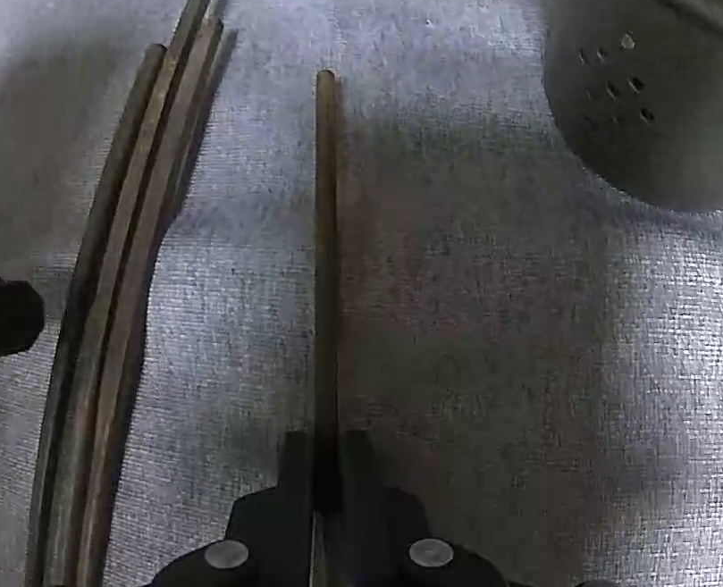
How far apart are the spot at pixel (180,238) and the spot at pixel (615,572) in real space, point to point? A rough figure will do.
14 cm
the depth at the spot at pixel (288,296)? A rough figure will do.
14 cm
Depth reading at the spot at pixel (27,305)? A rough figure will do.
12 cm
